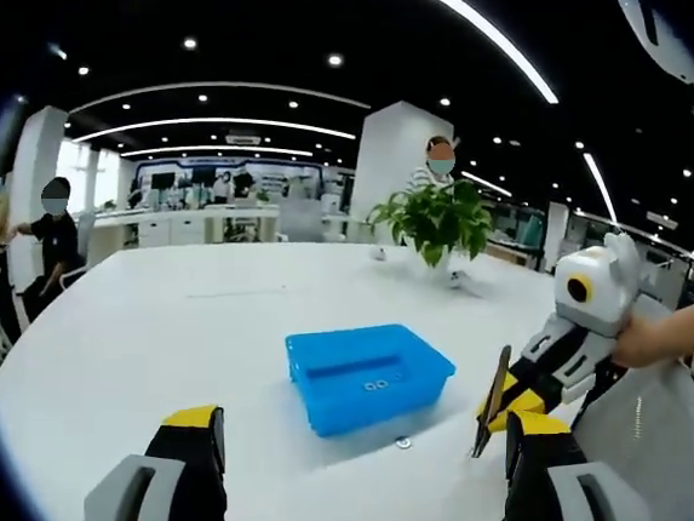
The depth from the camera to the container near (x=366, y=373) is 30.7 centimeters.
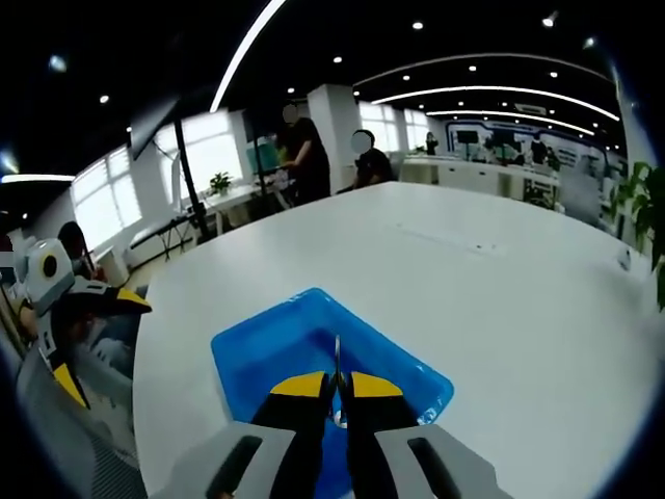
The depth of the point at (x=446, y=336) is 20.4 centimeters.
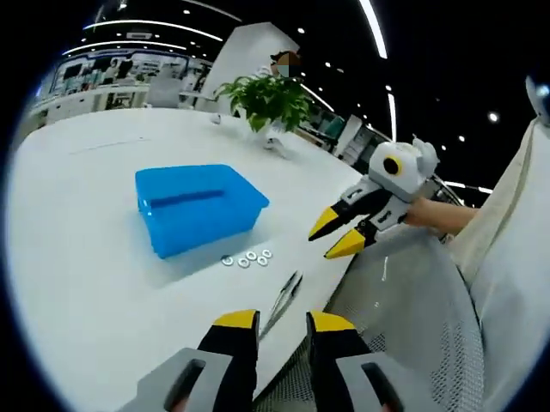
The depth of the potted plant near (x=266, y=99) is 53.0 centimeters.
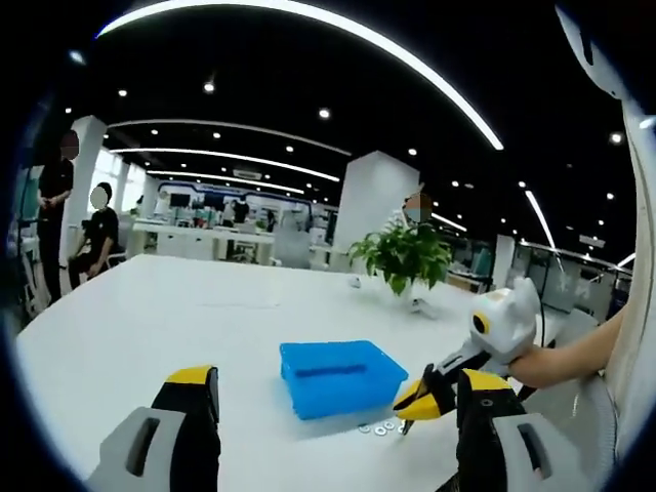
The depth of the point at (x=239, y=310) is 51.5 centimeters.
